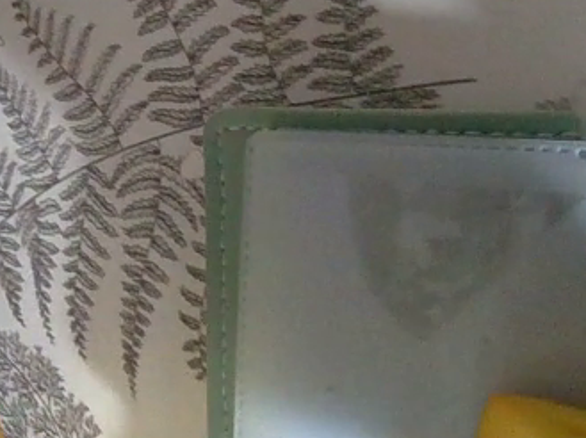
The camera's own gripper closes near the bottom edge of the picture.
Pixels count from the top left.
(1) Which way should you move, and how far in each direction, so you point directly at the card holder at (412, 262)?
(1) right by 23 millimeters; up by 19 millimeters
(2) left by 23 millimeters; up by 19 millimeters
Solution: 1
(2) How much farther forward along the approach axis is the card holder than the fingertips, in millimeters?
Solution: 13 millimeters
